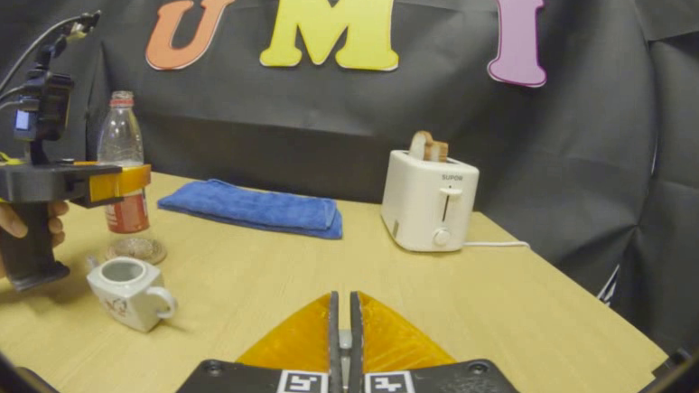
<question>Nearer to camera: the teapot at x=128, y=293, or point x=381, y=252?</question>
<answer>the teapot at x=128, y=293</answer>
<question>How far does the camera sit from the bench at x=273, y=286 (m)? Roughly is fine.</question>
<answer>0.33 meters</answer>
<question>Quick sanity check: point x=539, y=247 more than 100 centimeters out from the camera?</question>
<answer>no</answer>
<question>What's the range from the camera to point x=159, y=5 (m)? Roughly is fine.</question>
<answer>0.65 meters</answer>
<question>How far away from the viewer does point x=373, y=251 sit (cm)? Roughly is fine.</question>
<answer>47 centimeters</answer>
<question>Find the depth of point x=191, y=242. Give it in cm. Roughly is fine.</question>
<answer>40 centimeters</answer>
